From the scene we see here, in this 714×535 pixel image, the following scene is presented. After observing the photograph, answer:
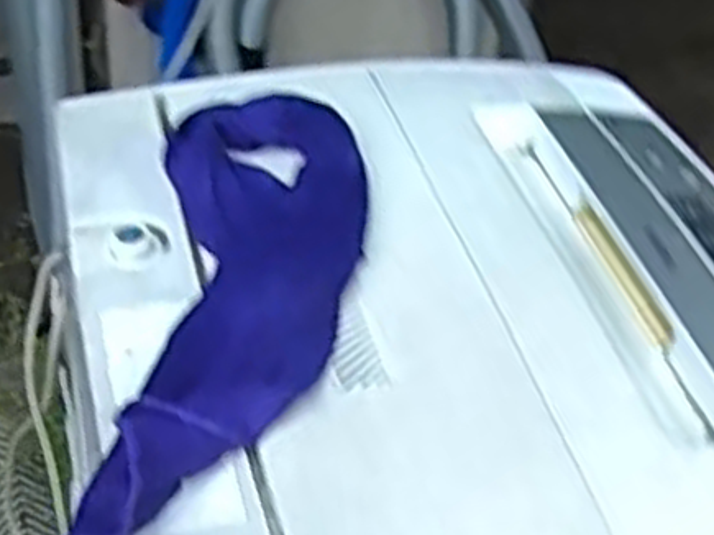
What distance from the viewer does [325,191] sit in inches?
30.53

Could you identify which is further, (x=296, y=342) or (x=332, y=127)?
(x=332, y=127)

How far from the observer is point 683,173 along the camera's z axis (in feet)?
3.00

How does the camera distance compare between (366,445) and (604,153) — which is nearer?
(366,445)

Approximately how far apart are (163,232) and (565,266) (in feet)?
0.88

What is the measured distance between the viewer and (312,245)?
2.419 ft

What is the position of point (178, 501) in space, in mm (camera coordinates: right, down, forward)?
(-93, 120, 607)

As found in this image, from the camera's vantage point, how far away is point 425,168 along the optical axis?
81.9 cm

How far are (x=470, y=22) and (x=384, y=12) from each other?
10.0 cm

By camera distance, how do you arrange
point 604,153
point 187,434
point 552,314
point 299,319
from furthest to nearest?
point 604,153 > point 552,314 > point 299,319 > point 187,434

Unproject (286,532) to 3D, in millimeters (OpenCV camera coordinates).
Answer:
(-38, 137, 614)

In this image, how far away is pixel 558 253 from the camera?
0.81 meters

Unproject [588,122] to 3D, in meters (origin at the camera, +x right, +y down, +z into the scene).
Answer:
(0.178, -0.114, 0.922)

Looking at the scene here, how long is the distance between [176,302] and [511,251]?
0.23 meters

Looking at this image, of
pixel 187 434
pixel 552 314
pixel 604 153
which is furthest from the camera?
pixel 604 153

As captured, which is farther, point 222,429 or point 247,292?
point 247,292

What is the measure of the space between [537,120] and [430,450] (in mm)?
360

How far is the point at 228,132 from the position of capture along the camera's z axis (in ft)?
2.65

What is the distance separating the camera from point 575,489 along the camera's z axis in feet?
2.12

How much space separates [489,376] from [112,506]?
23.4 centimetres

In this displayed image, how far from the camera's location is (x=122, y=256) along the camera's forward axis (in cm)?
74.4

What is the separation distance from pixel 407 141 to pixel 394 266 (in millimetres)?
126

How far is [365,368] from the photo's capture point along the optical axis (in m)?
0.69
